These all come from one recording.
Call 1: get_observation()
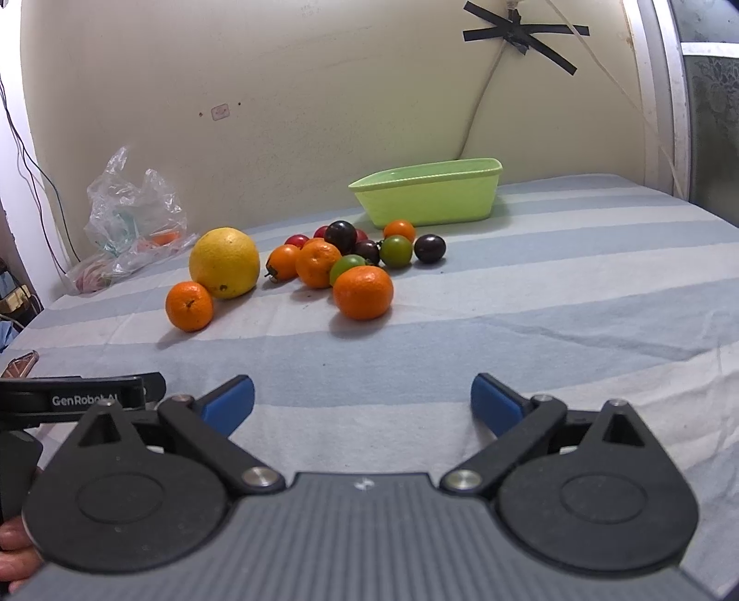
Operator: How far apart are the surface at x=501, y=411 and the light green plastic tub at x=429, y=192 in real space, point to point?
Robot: 283 mm
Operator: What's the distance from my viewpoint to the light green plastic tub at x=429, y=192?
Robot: 345 mm
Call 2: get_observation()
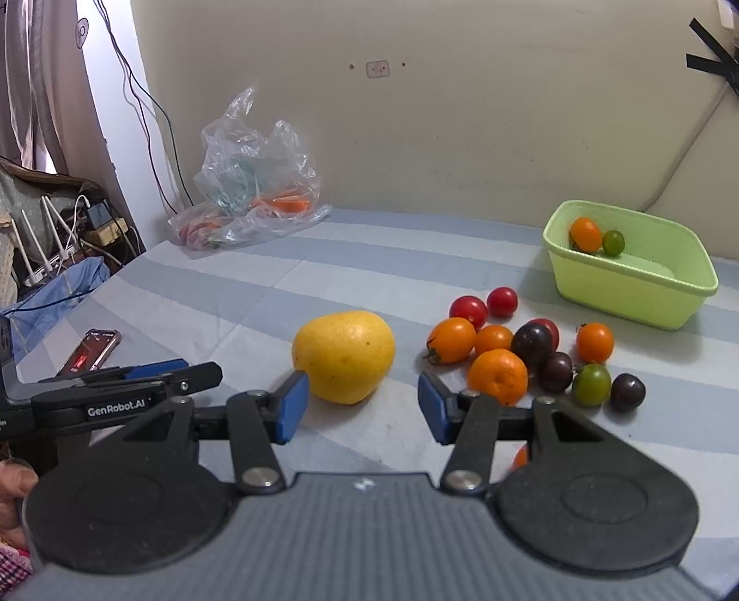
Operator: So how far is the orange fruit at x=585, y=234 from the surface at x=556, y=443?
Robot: 346 mm
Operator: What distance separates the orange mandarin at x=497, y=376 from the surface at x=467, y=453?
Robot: 135 mm
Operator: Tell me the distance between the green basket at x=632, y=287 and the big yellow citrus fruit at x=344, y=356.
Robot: 233 mm
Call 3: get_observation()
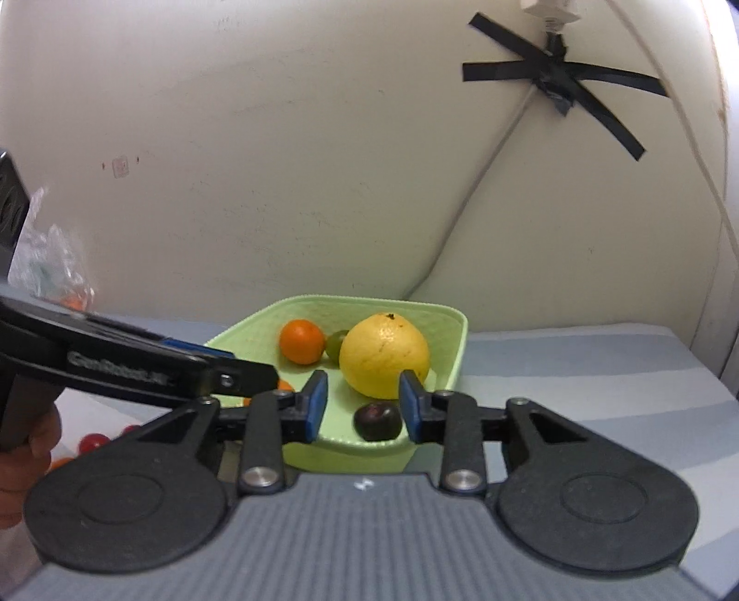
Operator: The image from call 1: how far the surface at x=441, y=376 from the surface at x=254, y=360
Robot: 121 mm
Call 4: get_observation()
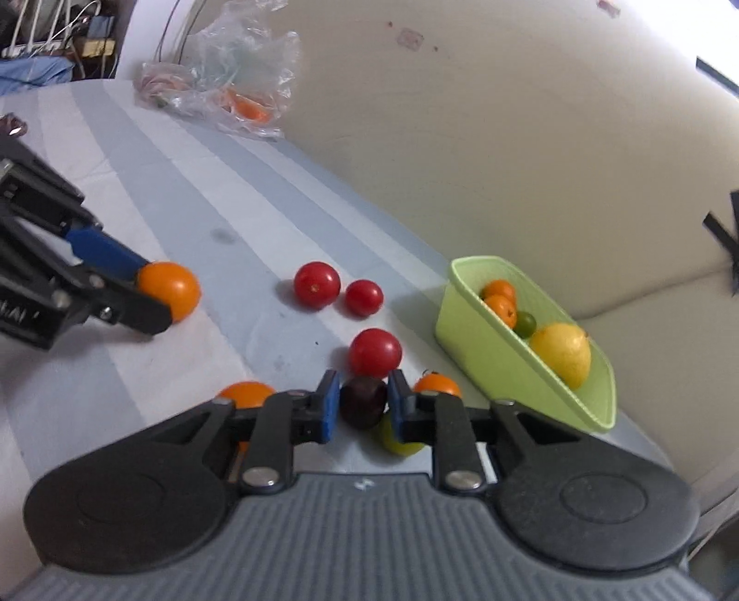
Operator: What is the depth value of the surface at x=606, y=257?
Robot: 326 mm
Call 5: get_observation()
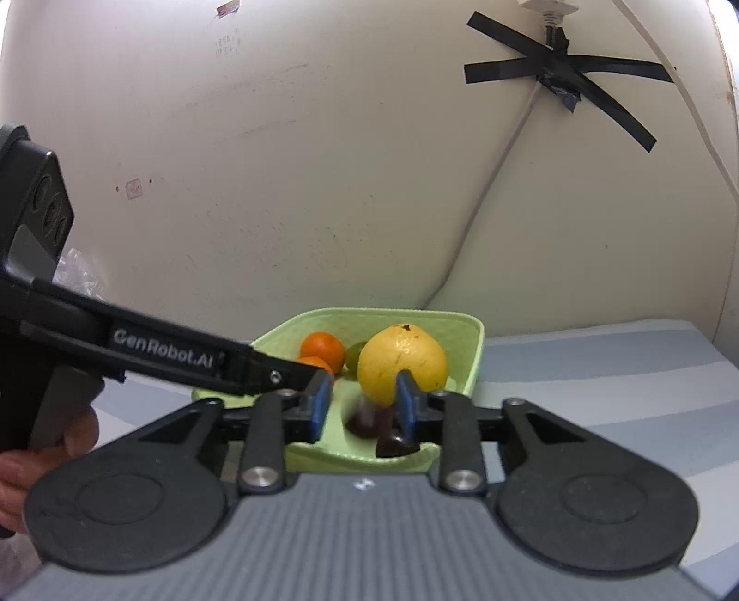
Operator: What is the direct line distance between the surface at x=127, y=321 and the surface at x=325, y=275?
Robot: 286 mm
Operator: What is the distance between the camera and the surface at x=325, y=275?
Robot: 371 mm
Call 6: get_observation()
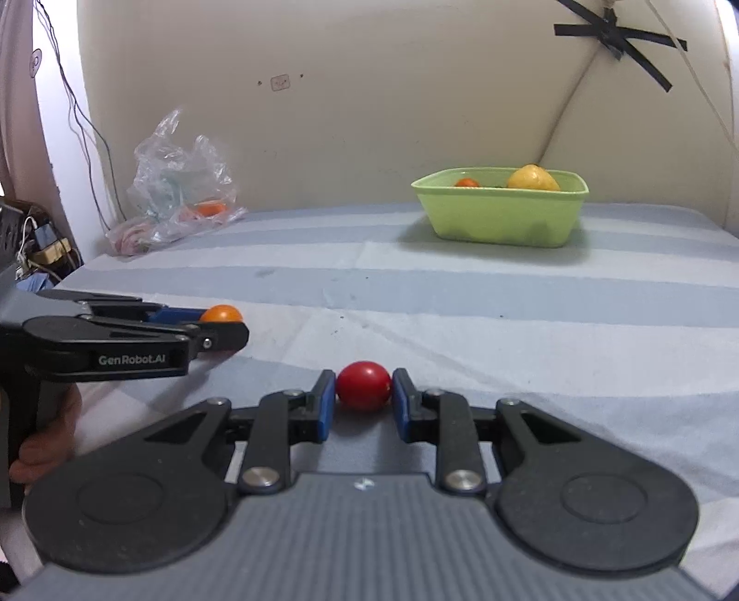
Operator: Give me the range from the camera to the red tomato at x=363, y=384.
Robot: 142 mm
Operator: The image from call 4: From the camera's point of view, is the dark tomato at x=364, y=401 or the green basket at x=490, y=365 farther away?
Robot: The green basket
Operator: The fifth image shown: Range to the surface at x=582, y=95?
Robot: 228 mm
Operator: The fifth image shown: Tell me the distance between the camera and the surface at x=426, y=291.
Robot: 351 mm
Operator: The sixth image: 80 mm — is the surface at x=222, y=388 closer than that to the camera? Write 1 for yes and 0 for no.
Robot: 0
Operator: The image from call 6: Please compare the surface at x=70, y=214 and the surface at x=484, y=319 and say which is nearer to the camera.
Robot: The surface at x=484, y=319
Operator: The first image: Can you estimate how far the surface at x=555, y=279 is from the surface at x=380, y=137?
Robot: 404 mm
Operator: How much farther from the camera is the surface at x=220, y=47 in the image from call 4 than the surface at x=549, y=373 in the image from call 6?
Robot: 244 mm
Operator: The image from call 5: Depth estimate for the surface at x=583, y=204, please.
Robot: 273 mm
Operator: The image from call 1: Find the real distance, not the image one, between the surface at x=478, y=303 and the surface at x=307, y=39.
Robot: 506 mm
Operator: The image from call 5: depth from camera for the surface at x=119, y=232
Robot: 424 mm
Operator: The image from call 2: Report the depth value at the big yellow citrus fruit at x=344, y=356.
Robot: 192 mm
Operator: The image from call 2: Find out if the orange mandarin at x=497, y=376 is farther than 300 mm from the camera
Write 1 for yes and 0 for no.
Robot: 0
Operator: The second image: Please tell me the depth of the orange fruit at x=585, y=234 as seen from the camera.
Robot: 319 mm
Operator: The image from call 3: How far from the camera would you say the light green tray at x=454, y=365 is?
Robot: 200 mm
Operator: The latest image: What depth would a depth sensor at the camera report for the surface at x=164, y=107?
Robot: 550 mm
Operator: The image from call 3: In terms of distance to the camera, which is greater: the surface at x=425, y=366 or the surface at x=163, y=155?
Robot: The surface at x=163, y=155
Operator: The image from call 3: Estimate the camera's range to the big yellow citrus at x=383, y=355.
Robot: 232 mm
